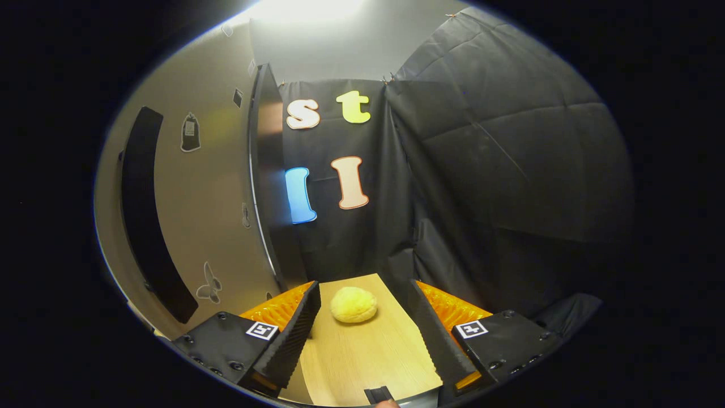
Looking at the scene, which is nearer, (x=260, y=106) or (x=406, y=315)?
(x=260, y=106)

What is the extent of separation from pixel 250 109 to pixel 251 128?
0.054m

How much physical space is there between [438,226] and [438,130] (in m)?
0.473

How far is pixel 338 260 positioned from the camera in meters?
0.827

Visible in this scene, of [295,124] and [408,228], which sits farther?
[408,228]

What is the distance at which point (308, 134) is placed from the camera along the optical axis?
762mm

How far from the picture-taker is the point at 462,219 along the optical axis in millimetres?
602

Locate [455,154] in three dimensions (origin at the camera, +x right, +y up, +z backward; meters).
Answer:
(0.312, 0.207, -0.530)

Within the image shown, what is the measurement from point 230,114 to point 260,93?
0.137m

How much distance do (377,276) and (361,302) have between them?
0.282m

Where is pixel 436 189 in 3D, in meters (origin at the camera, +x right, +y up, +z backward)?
(0.308, 0.090, -0.711)

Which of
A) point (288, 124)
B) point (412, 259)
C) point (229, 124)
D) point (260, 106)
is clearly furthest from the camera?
point (412, 259)

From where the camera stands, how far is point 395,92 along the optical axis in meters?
0.776

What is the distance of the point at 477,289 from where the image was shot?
0.559m

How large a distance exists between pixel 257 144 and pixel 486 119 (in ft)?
1.906

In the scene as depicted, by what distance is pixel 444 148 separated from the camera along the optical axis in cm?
57.0

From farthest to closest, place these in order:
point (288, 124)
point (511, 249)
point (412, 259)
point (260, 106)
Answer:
point (412, 259)
point (288, 124)
point (511, 249)
point (260, 106)

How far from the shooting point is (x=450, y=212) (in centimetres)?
66.3

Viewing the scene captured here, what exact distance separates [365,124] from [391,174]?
1.077ft

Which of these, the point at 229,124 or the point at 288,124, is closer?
the point at 229,124

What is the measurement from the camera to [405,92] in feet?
2.262

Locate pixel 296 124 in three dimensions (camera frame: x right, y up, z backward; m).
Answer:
(-0.323, 0.456, -0.734)

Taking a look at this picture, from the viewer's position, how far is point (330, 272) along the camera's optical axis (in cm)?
81.6
